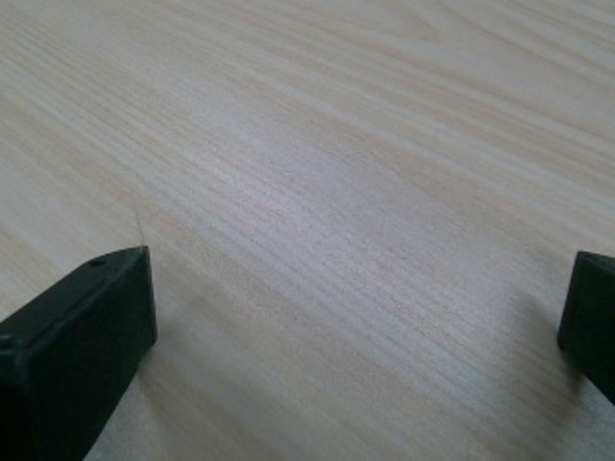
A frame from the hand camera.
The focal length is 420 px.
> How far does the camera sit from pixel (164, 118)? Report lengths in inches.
roughly 5.1 inches
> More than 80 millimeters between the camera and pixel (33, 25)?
yes
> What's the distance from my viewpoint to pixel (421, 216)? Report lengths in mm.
roughly 112 millimeters
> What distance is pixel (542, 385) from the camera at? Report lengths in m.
roughly 0.093 meters
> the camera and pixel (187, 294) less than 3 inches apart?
no
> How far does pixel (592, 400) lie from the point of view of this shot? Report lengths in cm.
roughly 9.1 centimeters
